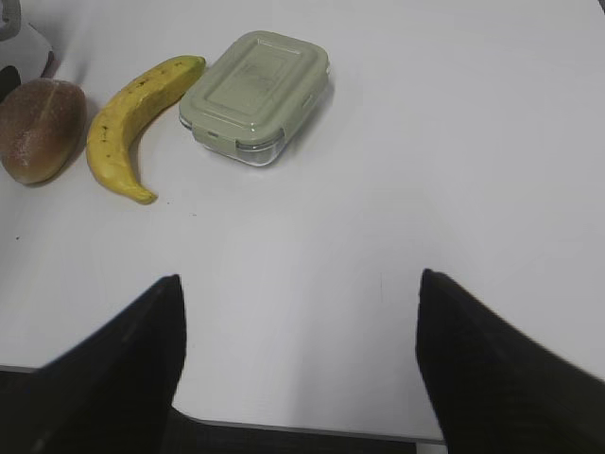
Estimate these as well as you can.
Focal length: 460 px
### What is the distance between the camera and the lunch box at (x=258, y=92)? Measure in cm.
41.7

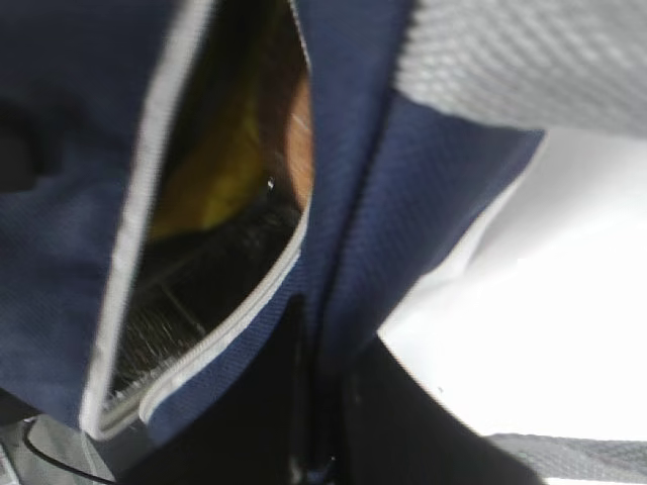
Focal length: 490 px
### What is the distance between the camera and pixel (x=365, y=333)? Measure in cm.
9.5

